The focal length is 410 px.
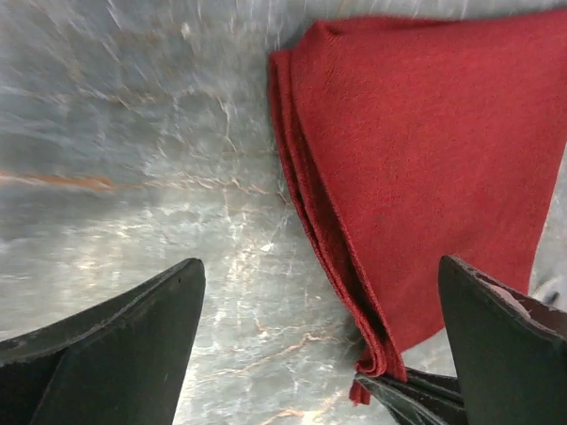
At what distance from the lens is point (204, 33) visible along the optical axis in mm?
153

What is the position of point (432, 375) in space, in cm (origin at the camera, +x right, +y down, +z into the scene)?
(9.0, 9.9, 23.8)

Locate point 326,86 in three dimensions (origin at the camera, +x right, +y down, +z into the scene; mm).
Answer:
(19, -56, 179)

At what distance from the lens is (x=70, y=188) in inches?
6.04

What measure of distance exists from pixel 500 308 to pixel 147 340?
8.6 cm

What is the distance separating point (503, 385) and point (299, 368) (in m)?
0.193

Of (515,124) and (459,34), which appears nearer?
(459,34)

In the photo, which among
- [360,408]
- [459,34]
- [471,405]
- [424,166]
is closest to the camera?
[471,405]

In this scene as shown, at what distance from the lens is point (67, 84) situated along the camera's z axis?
139 millimetres

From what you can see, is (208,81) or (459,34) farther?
(459,34)

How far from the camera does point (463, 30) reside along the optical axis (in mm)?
205

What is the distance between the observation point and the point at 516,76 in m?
0.241

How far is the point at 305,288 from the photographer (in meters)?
0.238

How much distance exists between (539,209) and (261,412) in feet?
0.929

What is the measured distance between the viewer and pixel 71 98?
0.142 metres

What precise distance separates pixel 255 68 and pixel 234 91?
0.013 meters

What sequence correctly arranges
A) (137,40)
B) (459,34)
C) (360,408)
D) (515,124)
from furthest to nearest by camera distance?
1. (360,408)
2. (515,124)
3. (459,34)
4. (137,40)

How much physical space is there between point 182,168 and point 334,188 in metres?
0.075

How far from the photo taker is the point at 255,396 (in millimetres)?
257

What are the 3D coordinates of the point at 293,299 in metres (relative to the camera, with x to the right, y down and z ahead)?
(0.007, 0.051, 0.237)

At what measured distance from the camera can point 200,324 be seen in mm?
211

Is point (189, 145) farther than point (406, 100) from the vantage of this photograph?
No

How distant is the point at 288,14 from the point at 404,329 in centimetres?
23.2
